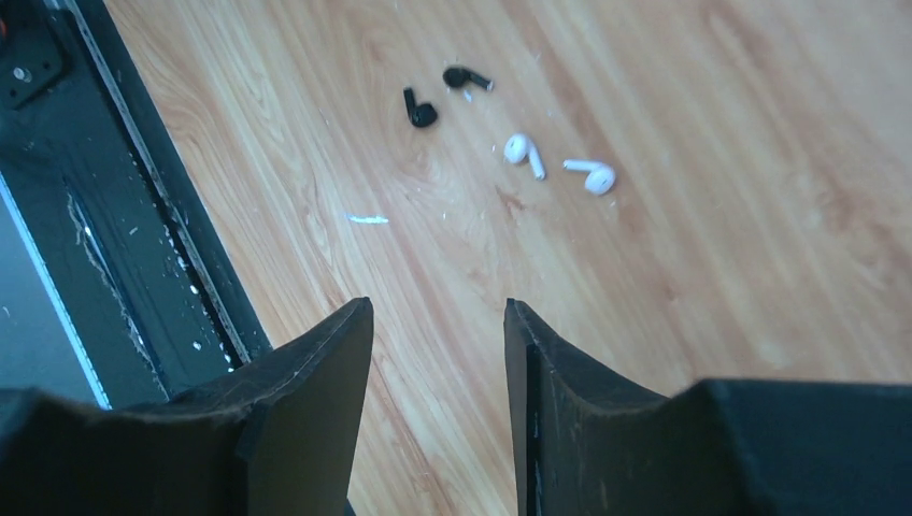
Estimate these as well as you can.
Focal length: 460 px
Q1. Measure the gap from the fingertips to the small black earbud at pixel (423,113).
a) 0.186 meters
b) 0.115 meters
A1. a)

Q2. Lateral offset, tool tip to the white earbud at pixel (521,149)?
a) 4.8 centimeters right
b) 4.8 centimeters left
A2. a)

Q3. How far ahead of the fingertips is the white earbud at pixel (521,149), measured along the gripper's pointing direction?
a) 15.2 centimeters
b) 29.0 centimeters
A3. a)

